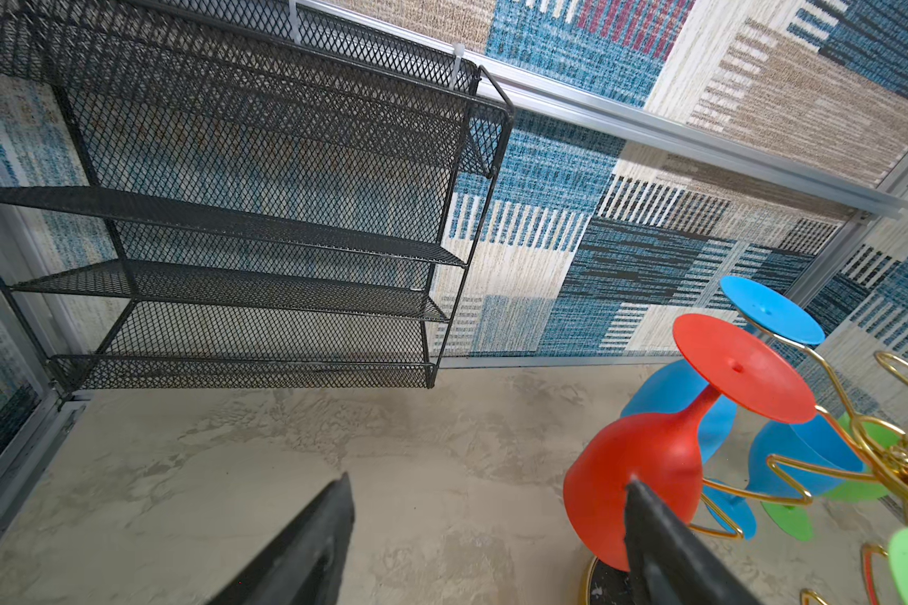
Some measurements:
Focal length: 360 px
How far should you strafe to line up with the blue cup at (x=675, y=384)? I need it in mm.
175 mm to the right
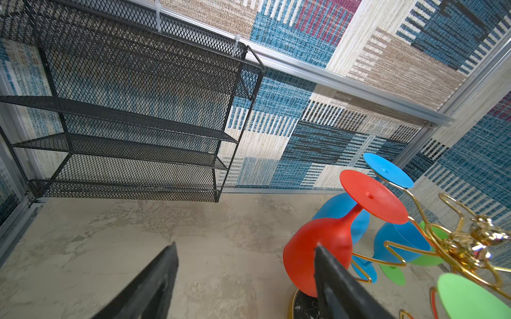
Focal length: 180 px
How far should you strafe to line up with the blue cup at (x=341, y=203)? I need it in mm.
181 mm to the right
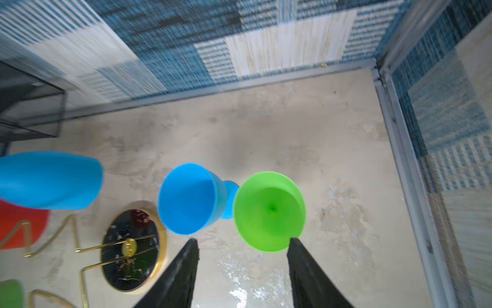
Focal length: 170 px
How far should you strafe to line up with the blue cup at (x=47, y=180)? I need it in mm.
254 mm to the left
